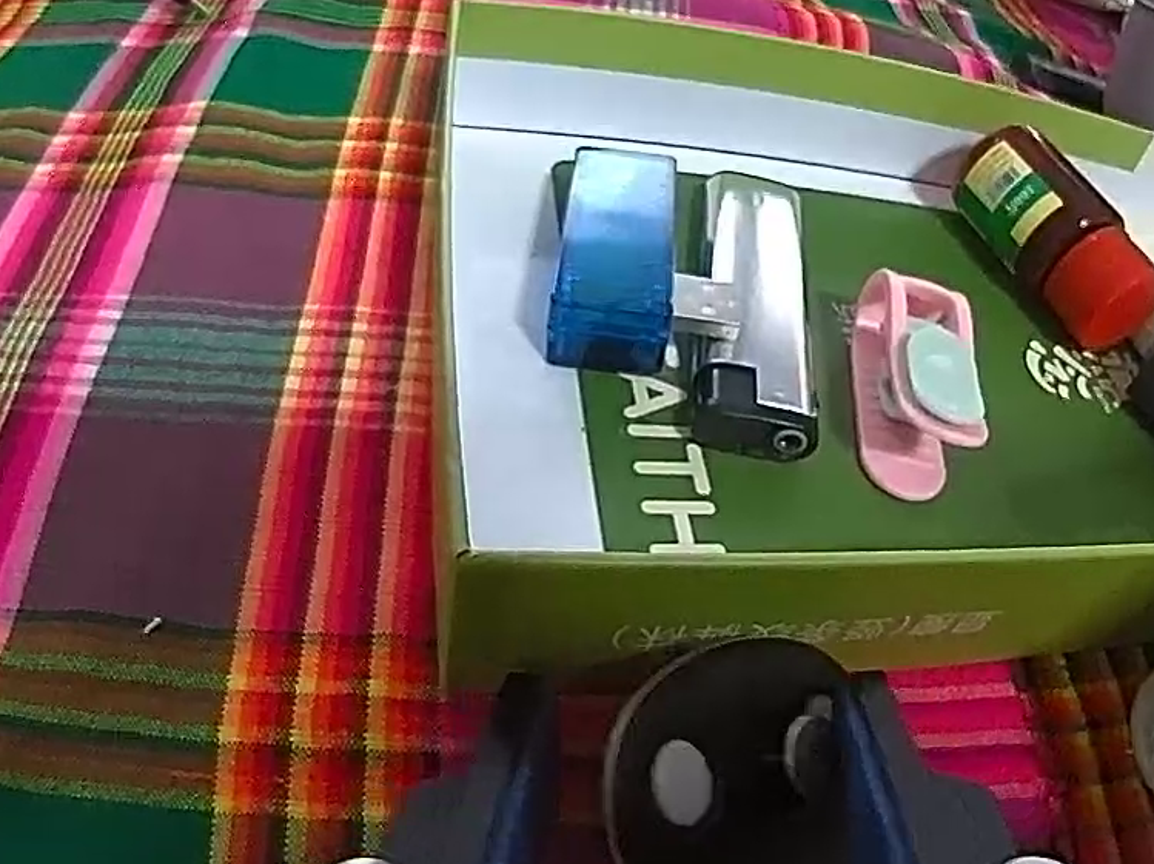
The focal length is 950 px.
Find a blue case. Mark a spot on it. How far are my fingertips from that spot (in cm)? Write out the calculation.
Where the fingertips would meet: at (685, 703), depth ≈ 13.1 cm
Blue case: at (610, 257), depth ≈ 16.9 cm
Forward = object depth − fingertip depth = 16.9 − 13.1 = 3.8 cm
Right of the fingertips ≈ -1.4 cm
Down from the fingertips ≈ -7.1 cm
Straight-line distance = √(forward² + right² + down²) = √(3.8² + (-1.4)² + (-7.1)²) = 8.2 cm
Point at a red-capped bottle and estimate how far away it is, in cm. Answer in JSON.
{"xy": [1060, 231], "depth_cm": 20.8}
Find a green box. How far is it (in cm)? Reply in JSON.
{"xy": [845, 612], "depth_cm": 12.7}
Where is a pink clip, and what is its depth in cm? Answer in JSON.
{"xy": [899, 393], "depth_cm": 16.2}
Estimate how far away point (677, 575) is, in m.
0.110
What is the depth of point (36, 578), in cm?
11.9
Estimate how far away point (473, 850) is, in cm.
8.3
